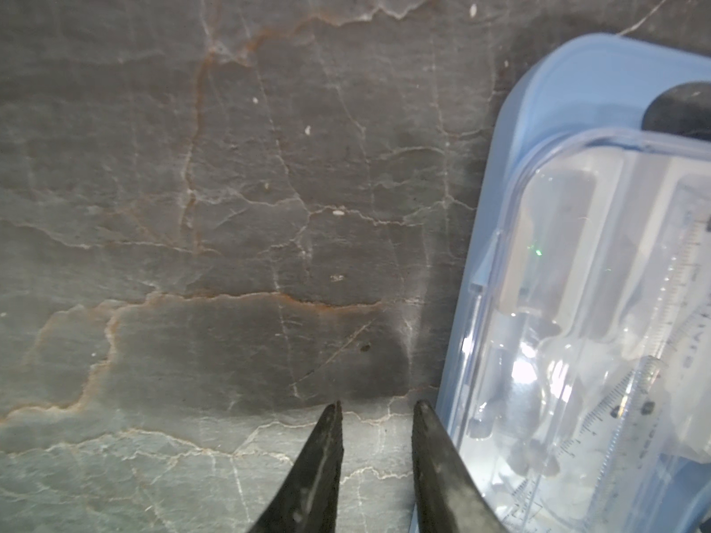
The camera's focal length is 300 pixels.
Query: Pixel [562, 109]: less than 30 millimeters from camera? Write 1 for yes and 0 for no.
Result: 0
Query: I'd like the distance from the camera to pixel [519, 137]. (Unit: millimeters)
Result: Roughly 68 millimeters.
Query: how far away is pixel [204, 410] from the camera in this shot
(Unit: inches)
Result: Roughly 4.2 inches.
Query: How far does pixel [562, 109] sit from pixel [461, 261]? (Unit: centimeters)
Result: Roughly 4.6 centimeters.
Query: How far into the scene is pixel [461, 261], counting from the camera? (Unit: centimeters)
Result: Roughly 9.3 centimeters.
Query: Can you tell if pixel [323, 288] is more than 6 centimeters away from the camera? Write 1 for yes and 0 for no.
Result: 1
